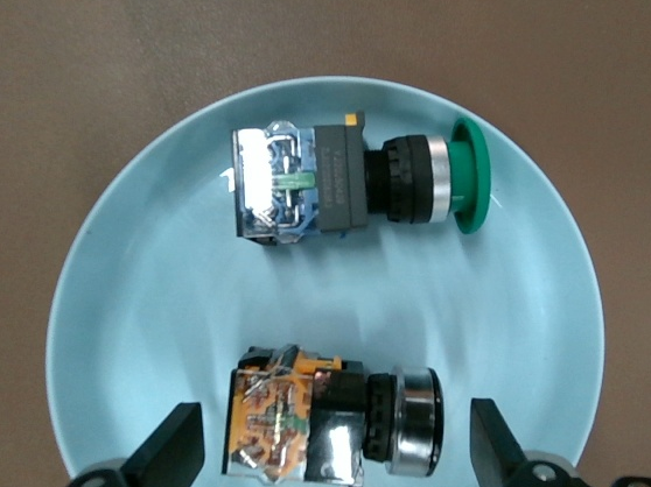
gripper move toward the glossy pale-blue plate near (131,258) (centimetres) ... 7.1 left; 5.6 up; 0.5 back
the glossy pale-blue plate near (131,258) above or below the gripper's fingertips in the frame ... above
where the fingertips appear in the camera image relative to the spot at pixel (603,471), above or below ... above
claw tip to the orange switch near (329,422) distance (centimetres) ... 2.4
